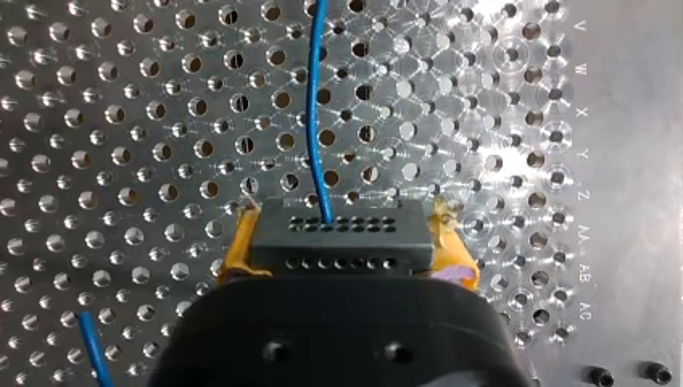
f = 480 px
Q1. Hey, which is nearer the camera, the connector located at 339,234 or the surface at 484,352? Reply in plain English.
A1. The surface at 484,352 is nearer the lens.

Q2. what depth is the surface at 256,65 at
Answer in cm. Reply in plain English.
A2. About 23.0cm.

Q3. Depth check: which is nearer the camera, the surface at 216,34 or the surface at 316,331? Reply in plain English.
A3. The surface at 316,331 is closer.

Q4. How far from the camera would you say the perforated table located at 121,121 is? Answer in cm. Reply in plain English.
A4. The perforated table located at 121,121 sits about 23.4cm away.

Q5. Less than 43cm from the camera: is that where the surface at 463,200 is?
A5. yes

